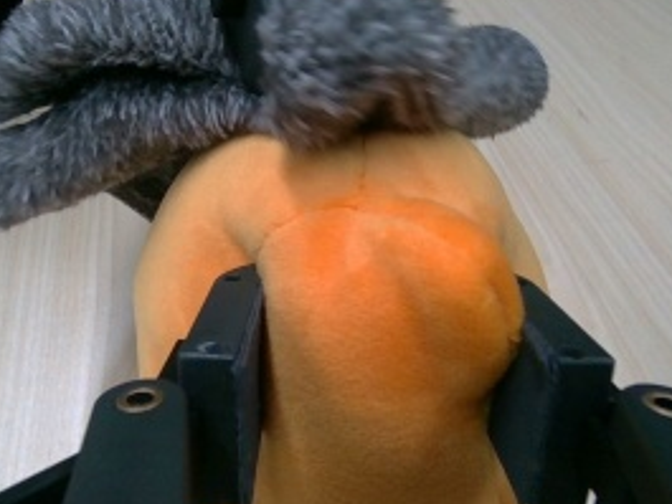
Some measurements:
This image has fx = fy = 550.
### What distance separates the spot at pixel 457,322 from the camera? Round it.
3in

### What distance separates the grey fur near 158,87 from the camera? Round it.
5in

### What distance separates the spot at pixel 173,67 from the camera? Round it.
4in

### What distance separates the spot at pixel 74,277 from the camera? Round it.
9in

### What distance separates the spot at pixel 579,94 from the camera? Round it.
15in

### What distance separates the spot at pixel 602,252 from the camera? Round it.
11in

